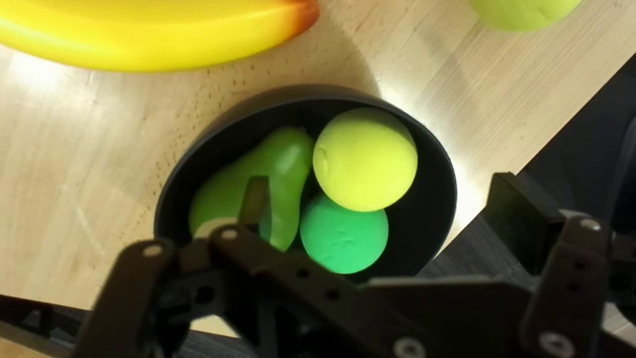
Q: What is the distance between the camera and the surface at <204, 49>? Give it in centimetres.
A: roughly 18.2 centimetres
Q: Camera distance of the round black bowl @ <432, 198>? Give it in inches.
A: roughly 9.5 inches
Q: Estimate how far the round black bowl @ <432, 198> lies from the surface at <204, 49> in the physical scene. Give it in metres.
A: roughly 0.153 metres
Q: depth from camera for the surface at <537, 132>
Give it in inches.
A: roughly 11.7 inches
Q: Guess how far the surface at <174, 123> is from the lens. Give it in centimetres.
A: roughly 24.0 centimetres
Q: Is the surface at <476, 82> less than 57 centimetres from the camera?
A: yes
